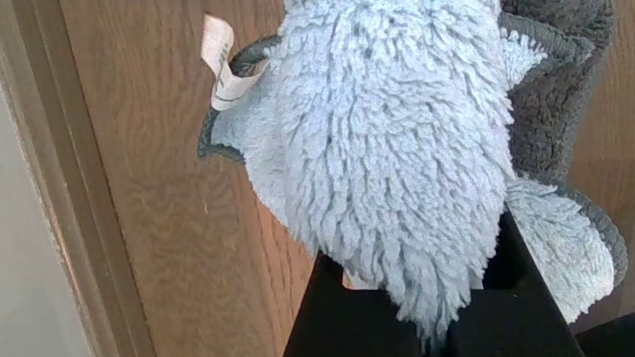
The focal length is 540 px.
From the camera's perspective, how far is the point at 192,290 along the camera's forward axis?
0.58m

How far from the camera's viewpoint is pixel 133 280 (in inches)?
22.54

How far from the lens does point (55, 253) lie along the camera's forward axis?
47.2 cm

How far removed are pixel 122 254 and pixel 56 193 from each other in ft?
0.37

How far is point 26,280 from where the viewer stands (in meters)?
0.44

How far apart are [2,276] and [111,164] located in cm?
13.7

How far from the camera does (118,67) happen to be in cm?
47.1

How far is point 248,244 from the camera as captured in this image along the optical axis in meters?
0.55

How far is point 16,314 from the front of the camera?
431 mm

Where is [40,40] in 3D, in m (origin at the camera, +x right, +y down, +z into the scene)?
(-0.211, -0.106, 0.427)

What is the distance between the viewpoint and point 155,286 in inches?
22.69

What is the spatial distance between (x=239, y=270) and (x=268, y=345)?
0.10 meters

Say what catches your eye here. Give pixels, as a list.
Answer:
- cloth (394, 134)

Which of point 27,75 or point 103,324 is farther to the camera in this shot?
point 103,324

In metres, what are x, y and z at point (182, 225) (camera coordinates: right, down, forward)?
(-0.129, 0.045, 0.540)

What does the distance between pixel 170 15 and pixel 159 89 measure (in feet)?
0.21

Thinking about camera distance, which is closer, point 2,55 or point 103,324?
point 2,55

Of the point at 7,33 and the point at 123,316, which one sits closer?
the point at 7,33
